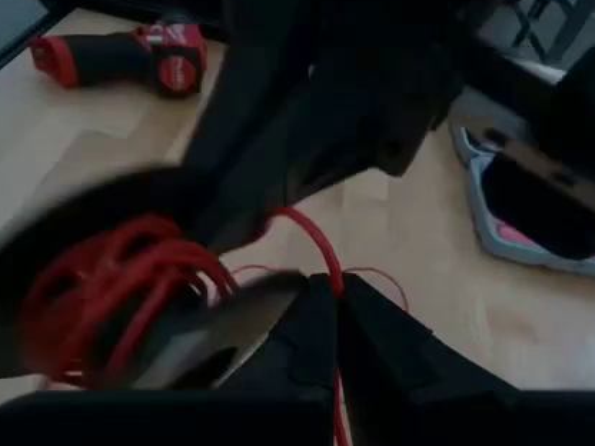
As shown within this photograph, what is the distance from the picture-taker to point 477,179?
45.9 cm

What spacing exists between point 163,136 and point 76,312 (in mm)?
380

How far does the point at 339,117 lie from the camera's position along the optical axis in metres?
0.113

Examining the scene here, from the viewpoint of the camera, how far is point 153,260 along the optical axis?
0.316ft

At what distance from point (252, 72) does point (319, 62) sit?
17 mm

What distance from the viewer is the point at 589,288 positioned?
423 mm

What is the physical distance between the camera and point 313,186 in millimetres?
128

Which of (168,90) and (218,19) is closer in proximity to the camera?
(218,19)

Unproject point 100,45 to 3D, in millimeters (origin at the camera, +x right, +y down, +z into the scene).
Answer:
(-197, -179, 458)

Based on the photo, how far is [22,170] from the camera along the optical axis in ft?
1.264

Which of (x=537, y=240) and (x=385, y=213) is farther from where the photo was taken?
(x=385, y=213)

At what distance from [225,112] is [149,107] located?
0.395m

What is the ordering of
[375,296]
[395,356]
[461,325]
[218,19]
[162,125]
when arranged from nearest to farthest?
[395,356]
[375,296]
[218,19]
[461,325]
[162,125]

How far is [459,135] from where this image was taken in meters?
0.520

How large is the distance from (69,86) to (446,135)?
41.6 centimetres

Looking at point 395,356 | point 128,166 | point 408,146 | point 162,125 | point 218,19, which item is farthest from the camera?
point 162,125

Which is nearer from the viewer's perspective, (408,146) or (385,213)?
(408,146)

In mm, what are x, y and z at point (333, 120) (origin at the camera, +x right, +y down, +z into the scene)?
(9, -25, 112)

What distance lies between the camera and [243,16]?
0.382 ft

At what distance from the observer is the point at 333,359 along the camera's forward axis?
66 mm

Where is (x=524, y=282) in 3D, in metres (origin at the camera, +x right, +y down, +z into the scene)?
(0.200, 0.052, 0.413)

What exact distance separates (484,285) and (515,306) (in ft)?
0.097
